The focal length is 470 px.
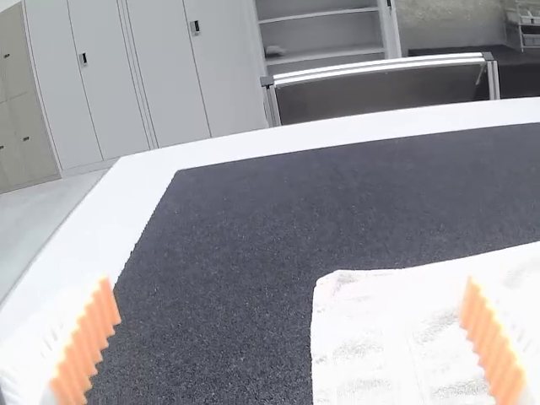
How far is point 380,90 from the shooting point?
1424mm

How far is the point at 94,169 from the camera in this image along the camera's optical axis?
373.1cm

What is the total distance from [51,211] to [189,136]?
4.259ft

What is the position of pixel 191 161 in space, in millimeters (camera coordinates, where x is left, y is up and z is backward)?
(214, 102, -951)

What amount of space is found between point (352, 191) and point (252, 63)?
2951mm

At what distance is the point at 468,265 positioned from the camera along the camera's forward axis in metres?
0.461

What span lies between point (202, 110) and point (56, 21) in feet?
5.174

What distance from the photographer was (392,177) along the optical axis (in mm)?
700

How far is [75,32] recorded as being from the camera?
3172 millimetres

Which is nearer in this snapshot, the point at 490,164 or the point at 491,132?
the point at 490,164

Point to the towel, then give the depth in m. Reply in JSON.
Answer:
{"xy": [379, 337], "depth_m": 0.389}

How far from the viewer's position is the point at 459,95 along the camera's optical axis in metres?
1.451

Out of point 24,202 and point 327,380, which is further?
point 24,202

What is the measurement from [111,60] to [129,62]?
164 mm

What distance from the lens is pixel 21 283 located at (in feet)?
1.898

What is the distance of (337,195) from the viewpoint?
671mm

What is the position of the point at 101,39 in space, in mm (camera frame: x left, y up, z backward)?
(1559, 1386, -3222)

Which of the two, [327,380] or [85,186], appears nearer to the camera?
[327,380]
